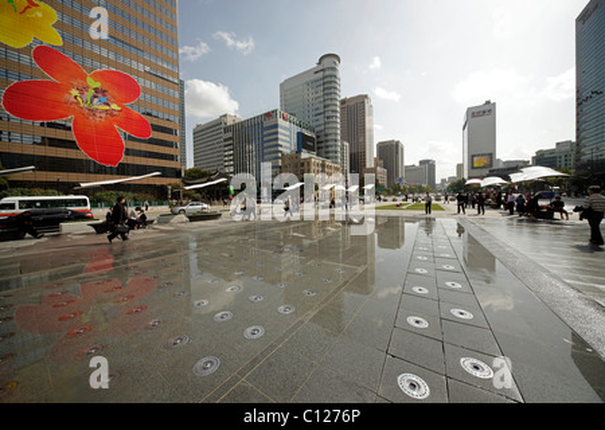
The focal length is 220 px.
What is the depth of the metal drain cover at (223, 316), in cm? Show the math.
Edge pixels: (213, 318), (232, 314)
Physical size ~ 31.0 cm
Size in the image = sqrt((232 - 213)**2 + (318 - 314)**2) = 19 px
Distance = focal length * physical size / size in the image = 220 * 31.0 / 19 = 358.9 cm
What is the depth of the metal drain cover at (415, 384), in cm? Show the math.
Edge pixels: (398, 375), (428, 396)
Physical size ~ 34.8 cm
Size in the image = sqrt((428 - 398)**2 + (396 - 375)**2) = 37 px
Distance = focal length * physical size / size in the image = 220 * 34.8 / 37 = 206.9 cm
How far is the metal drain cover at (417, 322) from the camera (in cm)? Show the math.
Edge pixels: (406, 319), (428, 325)
Physical size ~ 33.9 cm
Size in the image = sqrt((428 - 406)**2 + (325 - 319)**2) = 23 px
Distance = focal length * physical size / size in the image = 220 * 33.9 / 23 = 324.3 cm
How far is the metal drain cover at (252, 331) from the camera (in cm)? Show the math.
Edge pixels: (243, 333), (264, 331)
Physical size ~ 29.9 cm
Size in the image = sqrt((264 - 243)**2 + (333 - 331)**2) = 21 px
Distance = focal length * physical size / size in the image = 220 * 29.9 / 21 = 313.2 cm
